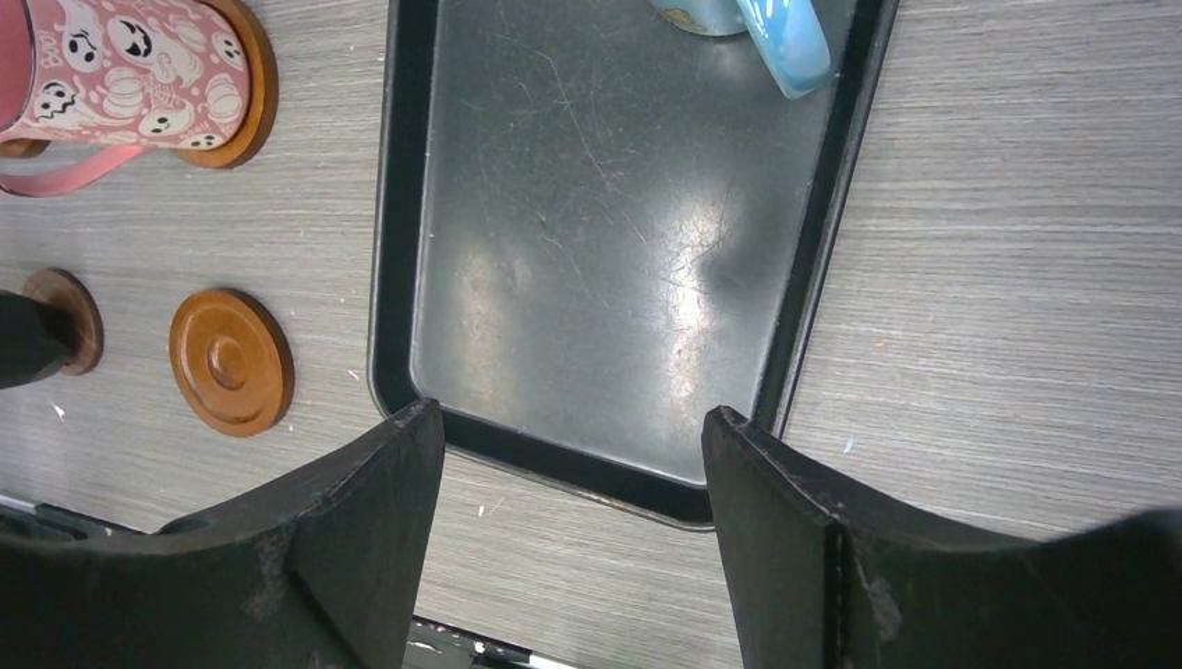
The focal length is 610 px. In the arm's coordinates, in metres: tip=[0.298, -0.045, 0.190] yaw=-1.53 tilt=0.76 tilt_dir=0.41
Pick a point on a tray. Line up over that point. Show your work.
Tray: at (601, 265)
Going straight down, the gripper lands at: (688, 317)
Offset right in the picture ≈ -0.048 m
Offset up in the picture ≈ 0.026 m
Picture right, in the arm's axes = (cos(yaw), sin(yaw)) = (cos(-1.53), sin(-1.53)) = (0.041, -0.999)
Picture up, in the arm's axes = (-sin(yaw), cos(yaw)) = (0.999, 0.041)
Move = offset right × picture right + offset up × picture up = -0.048 × (0.041, -0.999) + 0.026 × (0.999, 0.041) = (0.024, 0.049) m
New position = tip + move = (0.298, -0.045) + (0.024, 0.049) = (0.322, 0.004) m
Distance to move = √(0.024² + 0.049²) = 0.055 m
Already lined up (within 0.02 m)? 0.055 ≥ 0.02, so no
